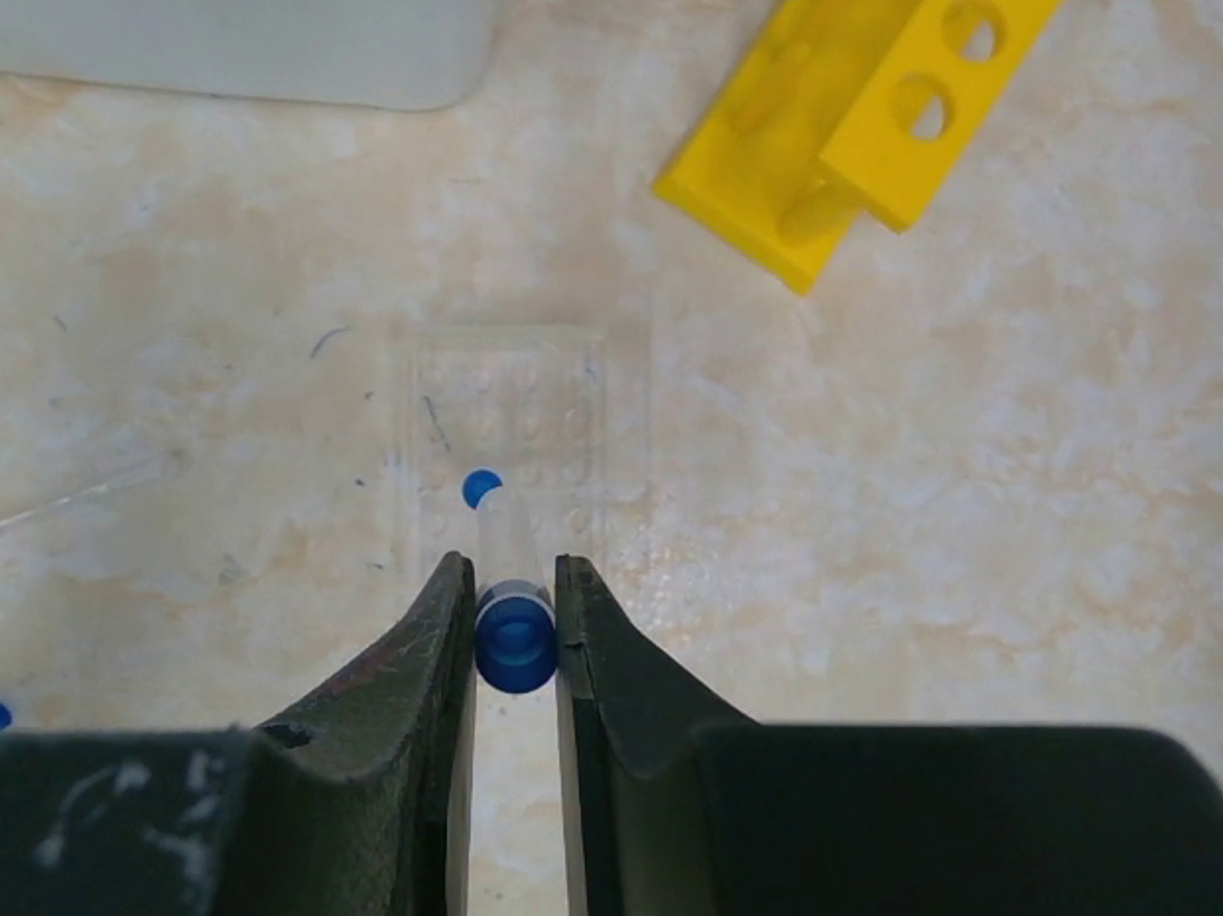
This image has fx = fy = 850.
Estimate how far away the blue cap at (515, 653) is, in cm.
12.3
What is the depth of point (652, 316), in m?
0.355
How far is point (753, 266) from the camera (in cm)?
35.9
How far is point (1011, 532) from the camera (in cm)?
36.8
